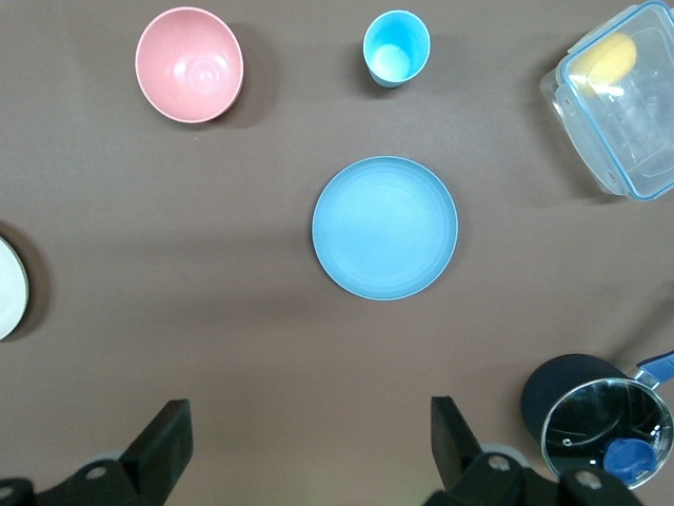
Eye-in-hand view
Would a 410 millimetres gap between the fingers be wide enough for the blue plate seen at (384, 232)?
yes
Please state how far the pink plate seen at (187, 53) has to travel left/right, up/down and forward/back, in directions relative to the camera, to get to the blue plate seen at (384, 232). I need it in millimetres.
right 266 millimetres, down 236 millimetres and forward 44 millimetres
